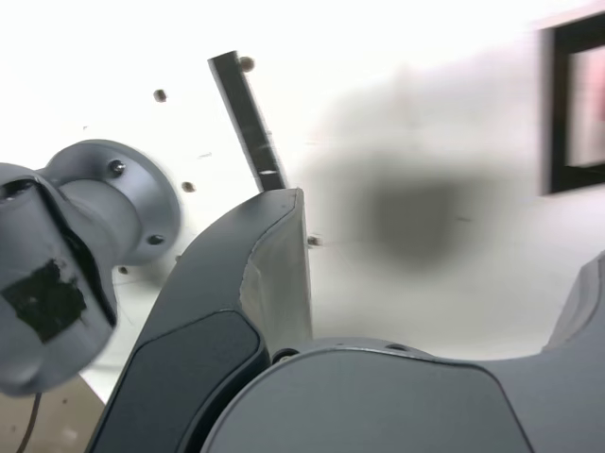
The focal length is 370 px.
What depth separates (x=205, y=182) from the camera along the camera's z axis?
274 millimetres

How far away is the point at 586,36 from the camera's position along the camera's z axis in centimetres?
20.3

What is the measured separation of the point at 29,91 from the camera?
253 mm

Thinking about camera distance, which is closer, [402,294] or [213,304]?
[213,304]

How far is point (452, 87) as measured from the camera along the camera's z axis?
0.22m

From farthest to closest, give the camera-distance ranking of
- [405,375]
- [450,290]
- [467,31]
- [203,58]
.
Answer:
[450,290] → [203,58] → [467,31] → [405,375]

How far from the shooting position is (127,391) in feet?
0.21

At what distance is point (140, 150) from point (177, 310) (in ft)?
0.73

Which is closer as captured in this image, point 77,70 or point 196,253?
point 196,253

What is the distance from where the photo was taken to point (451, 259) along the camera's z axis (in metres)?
0.28

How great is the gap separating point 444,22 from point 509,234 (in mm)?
154

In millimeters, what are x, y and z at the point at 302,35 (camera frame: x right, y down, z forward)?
(1, -114, 218)

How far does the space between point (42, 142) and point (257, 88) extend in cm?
17.0

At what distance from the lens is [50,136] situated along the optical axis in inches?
10.54

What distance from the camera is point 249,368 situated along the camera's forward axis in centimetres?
6.5

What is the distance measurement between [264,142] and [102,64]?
4.57 inches

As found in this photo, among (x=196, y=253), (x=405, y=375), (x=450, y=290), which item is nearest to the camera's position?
(x=405, y=375)

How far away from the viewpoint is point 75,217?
0.697ft

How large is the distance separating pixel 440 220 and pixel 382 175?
56mm

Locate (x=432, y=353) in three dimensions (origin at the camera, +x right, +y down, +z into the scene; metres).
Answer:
(0.122, 0.116, 0.336)

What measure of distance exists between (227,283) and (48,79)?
253mm

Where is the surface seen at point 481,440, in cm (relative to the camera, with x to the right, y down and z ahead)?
(2.4, 2.8, 4.8)

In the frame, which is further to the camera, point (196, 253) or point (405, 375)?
point (196, 253)
